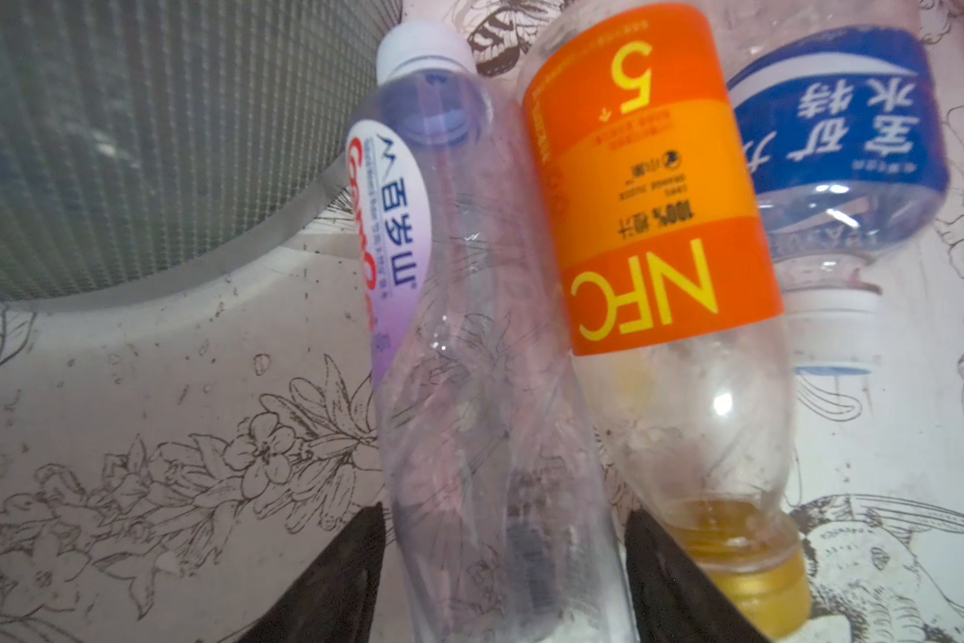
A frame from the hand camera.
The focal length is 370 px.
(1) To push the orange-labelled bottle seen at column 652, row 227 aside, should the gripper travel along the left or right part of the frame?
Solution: right
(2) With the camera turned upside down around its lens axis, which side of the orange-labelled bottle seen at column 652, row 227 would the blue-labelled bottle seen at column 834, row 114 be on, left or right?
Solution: left
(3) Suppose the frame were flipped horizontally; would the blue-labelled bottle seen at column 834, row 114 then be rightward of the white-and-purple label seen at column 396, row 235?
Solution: no
